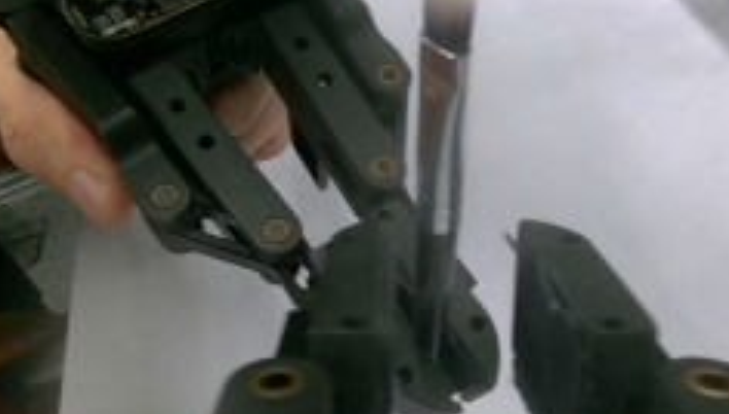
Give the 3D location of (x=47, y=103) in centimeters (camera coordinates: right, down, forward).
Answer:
(-6.8, -2.2, 14.8)

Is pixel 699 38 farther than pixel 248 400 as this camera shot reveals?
Yes

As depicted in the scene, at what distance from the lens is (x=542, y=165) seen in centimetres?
25.9

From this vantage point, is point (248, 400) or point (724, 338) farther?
point (724, 338)

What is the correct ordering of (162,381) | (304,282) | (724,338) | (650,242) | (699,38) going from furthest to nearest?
(699,38) > (162,381) > (650,242) > (724,338) > (304,282)

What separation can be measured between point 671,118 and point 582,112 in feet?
0.111

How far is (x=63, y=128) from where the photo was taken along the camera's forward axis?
0.145 metres

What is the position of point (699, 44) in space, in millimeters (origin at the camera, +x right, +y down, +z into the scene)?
(139, -67, 273)

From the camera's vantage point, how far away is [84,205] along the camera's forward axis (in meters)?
0.146

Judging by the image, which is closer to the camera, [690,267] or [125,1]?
[125,1]

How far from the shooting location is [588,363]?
0.234 feet

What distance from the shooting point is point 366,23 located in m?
0.147

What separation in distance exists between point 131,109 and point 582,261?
0.294ft

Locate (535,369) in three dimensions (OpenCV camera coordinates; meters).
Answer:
(0.024, 0.022, 0.090)

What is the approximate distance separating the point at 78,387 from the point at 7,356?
0.527 feet

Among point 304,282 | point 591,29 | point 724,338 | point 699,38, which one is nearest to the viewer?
point 304,282

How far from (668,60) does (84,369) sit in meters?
0.264

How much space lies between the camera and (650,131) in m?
0.254

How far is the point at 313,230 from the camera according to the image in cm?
27.1

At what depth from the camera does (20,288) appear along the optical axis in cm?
50.3

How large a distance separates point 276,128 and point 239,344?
94mm

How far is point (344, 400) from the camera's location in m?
0.074

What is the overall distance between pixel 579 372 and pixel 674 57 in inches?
9.42
